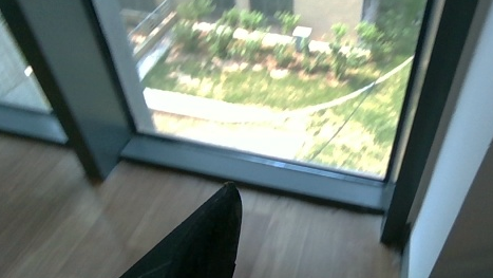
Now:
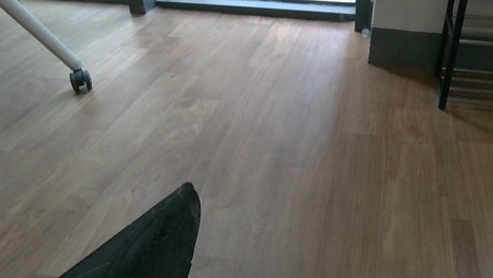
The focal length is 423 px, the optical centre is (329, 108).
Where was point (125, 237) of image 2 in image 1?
on the gripper
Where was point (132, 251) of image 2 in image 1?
on the gripper
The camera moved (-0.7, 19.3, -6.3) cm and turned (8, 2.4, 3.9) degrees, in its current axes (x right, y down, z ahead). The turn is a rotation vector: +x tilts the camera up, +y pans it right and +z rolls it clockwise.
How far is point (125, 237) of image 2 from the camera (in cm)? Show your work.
Same point in image 1: it moves with the camera, so can't triangulate
Depth: about 7.8 cm
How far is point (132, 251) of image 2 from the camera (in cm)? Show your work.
Same point in image 1: it moves with the camera, so can't triangulate
Depth: about 7.4 cm
